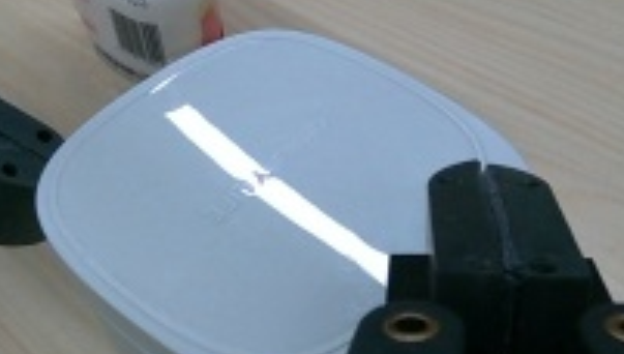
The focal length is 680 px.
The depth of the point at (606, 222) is 257mm.
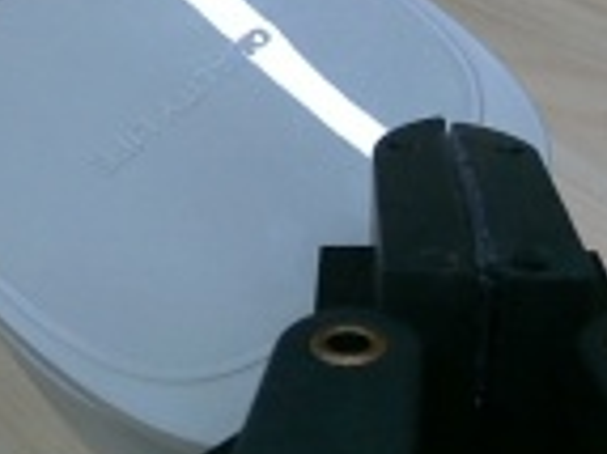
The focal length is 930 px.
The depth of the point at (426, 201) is 88mm.
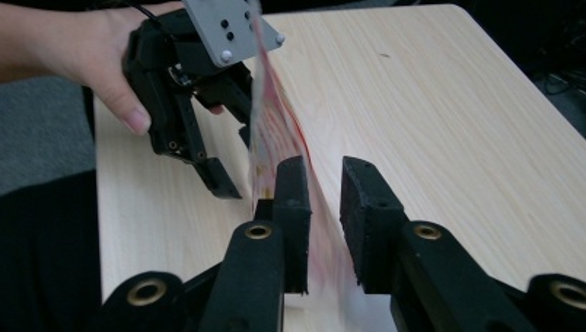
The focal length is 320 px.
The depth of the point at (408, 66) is 453mm.
